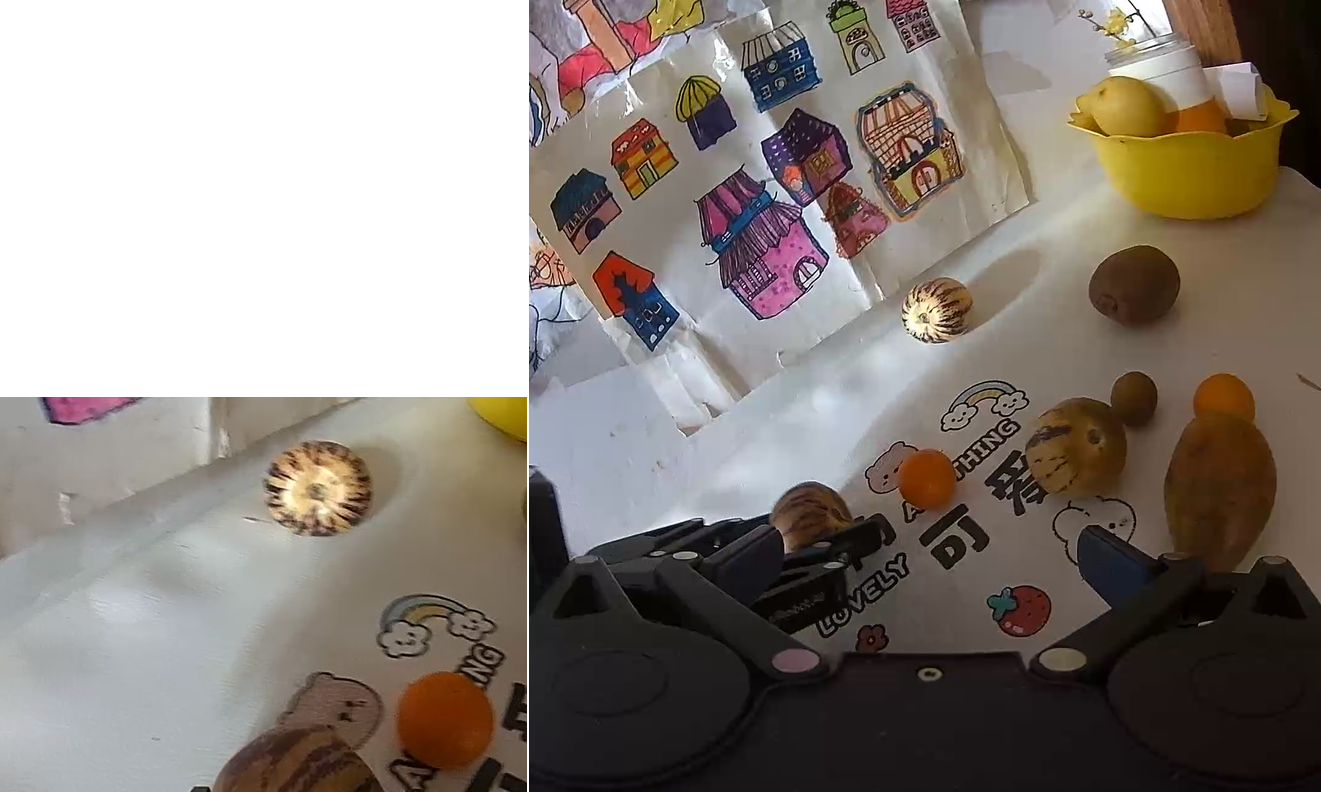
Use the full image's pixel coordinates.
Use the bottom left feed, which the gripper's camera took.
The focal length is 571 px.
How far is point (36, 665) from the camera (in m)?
0.21
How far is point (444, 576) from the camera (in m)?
0.28
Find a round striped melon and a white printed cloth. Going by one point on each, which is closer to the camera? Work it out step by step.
Round striped melon: pixel (318, 488), depth ≈ 26.3 cm
White printed cloth: pixel (117, 670), depth ≈ 21.2 cm
Comparison: 21.2 < 26.3
Closer: white printed cloth
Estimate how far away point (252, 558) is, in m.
0.27
